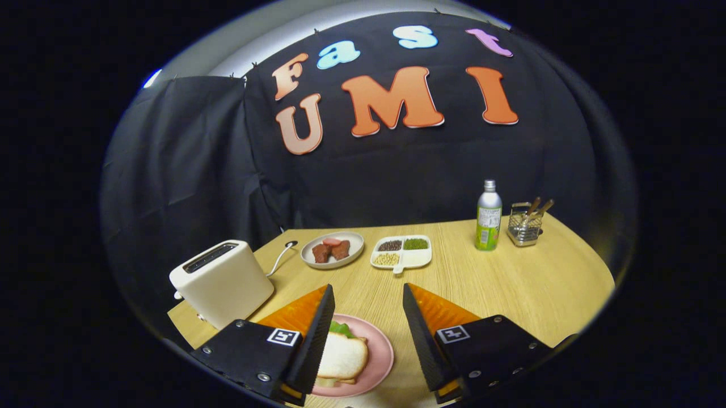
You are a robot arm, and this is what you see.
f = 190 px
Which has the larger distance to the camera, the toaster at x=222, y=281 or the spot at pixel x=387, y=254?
Of the toaster at x=222, y=281 and the spot at pixel x=387, y=254, the more distant from the viewpoint is the spot at pixel x=387, y=254.

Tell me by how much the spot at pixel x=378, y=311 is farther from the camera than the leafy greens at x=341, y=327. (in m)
Measured from the camera, the spot at pixel x=378, y=311 sits behind the leafy greens at x=341, y=327 by 0.063 metres.

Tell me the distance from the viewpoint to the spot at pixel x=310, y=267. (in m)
In this image, the depth of the spot at pixel x=310, y=267 is roughly 0.494 metres.

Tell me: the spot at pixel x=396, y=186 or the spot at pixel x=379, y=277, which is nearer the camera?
Measured from the camera, the closer of the spot at pixel x=396, y=186 and the spot at pixel x=379, y=277 is the spot at pixel x=379, y=277.

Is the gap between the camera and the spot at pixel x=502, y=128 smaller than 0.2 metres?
nope

